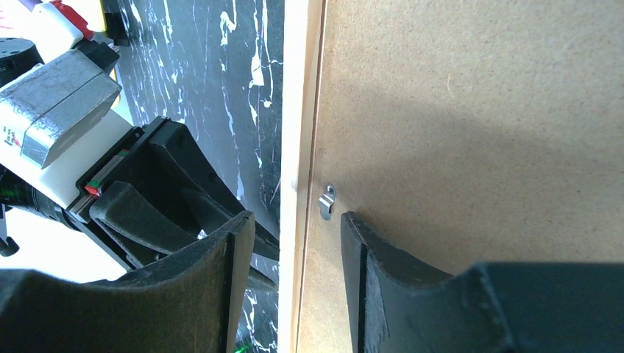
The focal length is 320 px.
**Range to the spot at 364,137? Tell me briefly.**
The spot at 364,137 sits 12.6 centimeters from the camera.

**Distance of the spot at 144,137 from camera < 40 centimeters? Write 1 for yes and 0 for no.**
1

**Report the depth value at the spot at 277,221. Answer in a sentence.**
The spot at 277,221 lies at roughly 23.4 centimeters from the camera.

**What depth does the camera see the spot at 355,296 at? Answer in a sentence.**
Measured from the camera, the spot at 355,296 is 10.1 centimeters away.

